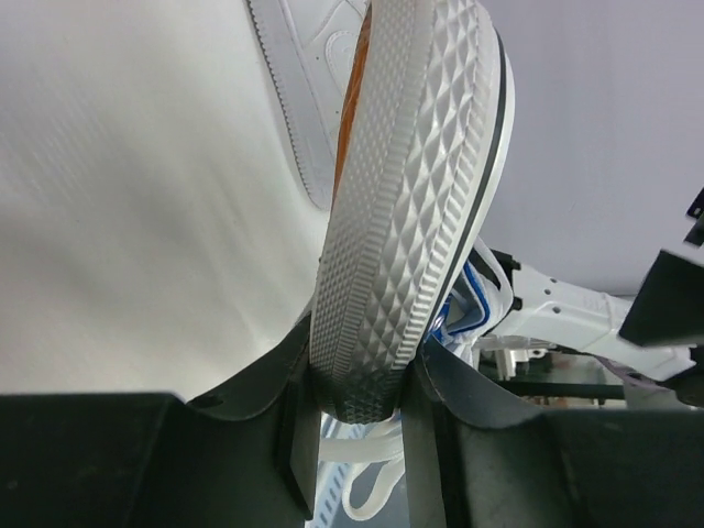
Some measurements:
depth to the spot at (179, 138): 0.25m
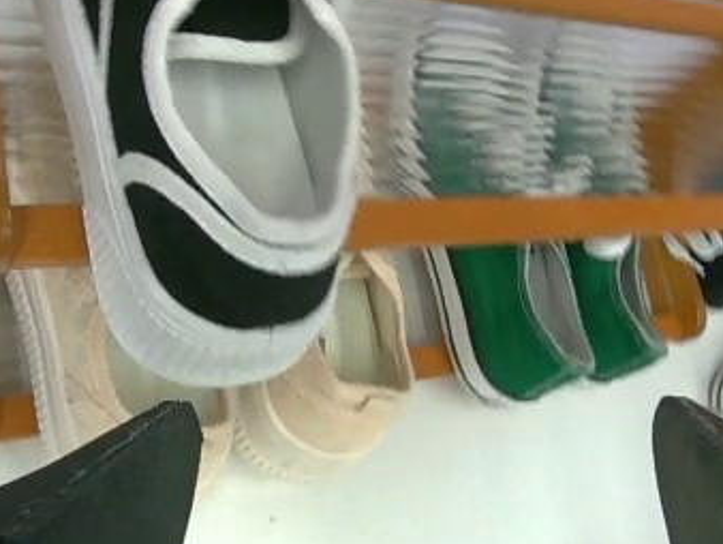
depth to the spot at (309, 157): 0.26m
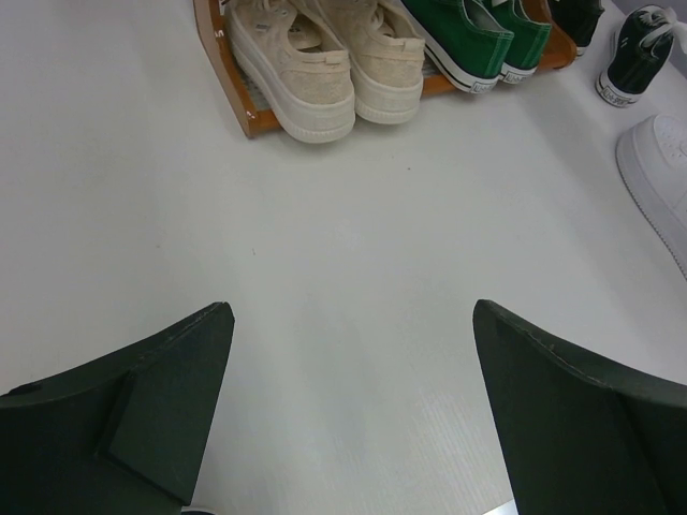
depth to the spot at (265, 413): 0.33m
